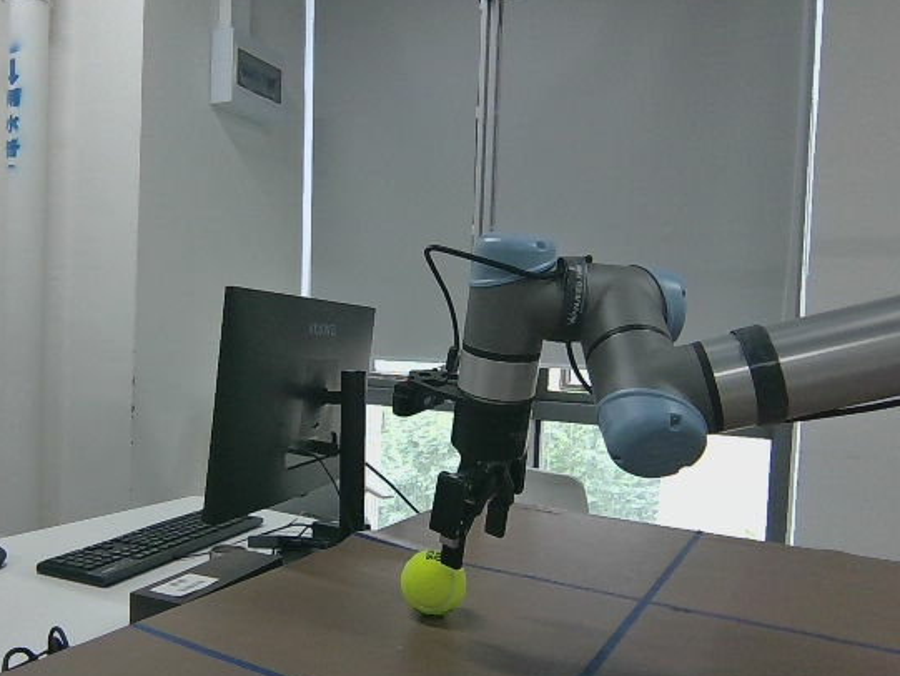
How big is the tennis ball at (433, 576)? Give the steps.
Physical span ~ 6.3 cm
Opposite edges: (433, 551), (433, 615)
Apparent span = 615 - 551 = 64 px
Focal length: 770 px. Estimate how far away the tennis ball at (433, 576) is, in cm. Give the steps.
Distance from the camera = focal length * physical span / apparent span = 770 * 6.3 / 64 = 75.8 cm
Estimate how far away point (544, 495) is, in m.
2.049
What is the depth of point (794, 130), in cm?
223.9
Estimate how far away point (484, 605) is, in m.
0.842
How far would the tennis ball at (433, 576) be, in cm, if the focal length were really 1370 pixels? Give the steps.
Distance from the camera = focal length * physical span / apparent span = 1370 * 6.3 / 64 = 134.9 cm
